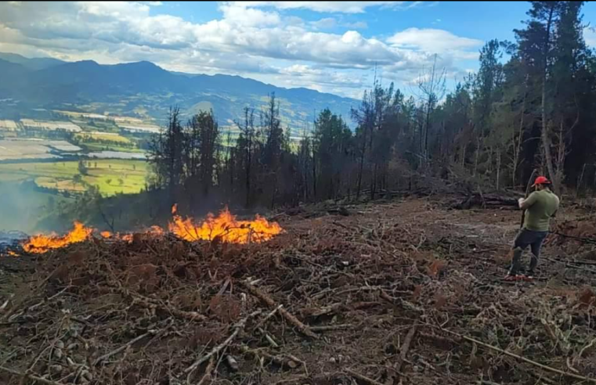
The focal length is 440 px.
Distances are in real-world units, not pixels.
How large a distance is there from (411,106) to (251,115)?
582 inches

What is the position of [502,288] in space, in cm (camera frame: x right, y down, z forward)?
(286, 134, 610)

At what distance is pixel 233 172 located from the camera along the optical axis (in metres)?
30.1

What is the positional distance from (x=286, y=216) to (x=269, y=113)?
1947 cm

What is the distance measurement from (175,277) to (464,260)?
16.1 feet

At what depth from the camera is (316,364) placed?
164 inches

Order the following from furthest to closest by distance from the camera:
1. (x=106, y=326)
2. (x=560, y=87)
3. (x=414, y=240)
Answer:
1. (x=560, y=87)
2. (x=414, y=240)
3. (x=106, y=326)

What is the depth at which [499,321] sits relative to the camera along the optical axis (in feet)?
16.0

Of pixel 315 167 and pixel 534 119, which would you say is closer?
pixel 534 119

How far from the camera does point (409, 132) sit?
3588 cm

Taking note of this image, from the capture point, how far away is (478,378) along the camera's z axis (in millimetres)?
3961

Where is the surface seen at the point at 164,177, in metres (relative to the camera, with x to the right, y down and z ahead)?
(-6.95, -0.79, 22.66)

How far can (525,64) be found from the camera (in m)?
18.4

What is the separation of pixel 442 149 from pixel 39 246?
3001 centimetres

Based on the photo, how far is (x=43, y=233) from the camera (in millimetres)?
10648

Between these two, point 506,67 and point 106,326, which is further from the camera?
point 506,67

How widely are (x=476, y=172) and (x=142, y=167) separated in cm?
1963

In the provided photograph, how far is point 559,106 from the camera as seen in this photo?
18.9 meters

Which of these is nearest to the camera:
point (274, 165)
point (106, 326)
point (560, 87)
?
point (106, 326)

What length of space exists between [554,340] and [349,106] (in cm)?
3127

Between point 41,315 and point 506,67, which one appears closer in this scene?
point 41,315

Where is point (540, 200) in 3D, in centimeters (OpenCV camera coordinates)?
(363, 12, 654)

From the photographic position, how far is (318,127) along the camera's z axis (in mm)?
40344
